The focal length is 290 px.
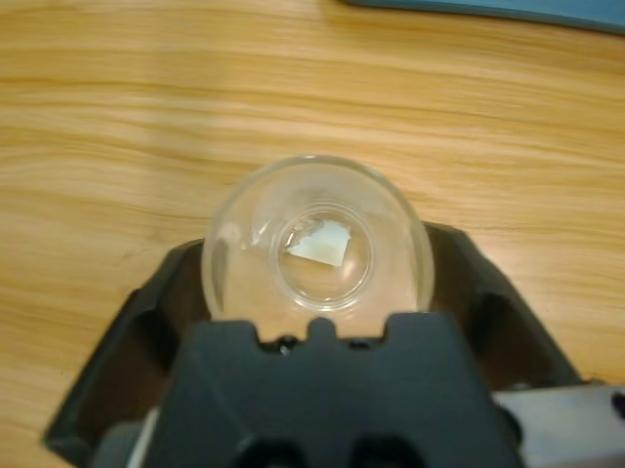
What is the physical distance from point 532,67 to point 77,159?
0.890 feet

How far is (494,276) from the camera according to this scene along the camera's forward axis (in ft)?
0.270

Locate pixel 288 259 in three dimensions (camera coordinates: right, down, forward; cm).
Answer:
(-1.7, 0.4, 16.0)

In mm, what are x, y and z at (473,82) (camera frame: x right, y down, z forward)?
(85, -94, 159)

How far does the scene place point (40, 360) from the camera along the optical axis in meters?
0.192

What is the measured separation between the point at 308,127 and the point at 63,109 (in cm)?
15.3

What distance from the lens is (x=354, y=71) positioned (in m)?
0.163

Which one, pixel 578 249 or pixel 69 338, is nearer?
pixel 578 249

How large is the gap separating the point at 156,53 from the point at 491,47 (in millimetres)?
191

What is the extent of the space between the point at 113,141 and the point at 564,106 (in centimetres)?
26.1

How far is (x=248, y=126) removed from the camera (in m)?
0.169

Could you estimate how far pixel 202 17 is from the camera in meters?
0.166

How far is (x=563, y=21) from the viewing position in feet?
0.490

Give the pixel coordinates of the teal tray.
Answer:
(507, 11)

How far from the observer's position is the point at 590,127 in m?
0.156

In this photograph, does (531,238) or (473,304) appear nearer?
(473,304)

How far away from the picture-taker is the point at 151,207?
0.177 meters

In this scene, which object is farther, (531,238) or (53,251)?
(53,251)
